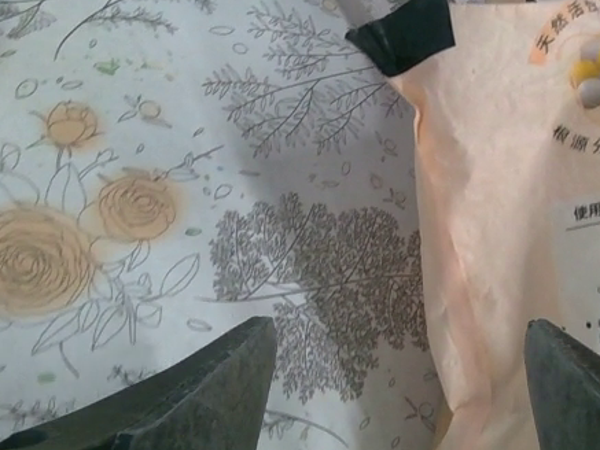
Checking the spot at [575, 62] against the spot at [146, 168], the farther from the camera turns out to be the spot at [146, 168].
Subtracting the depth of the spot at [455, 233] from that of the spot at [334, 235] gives 83 mm.
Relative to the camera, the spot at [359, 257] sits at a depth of 262 mm.
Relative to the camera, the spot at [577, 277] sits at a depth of 164 mm.
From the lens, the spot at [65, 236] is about 225 mm away.
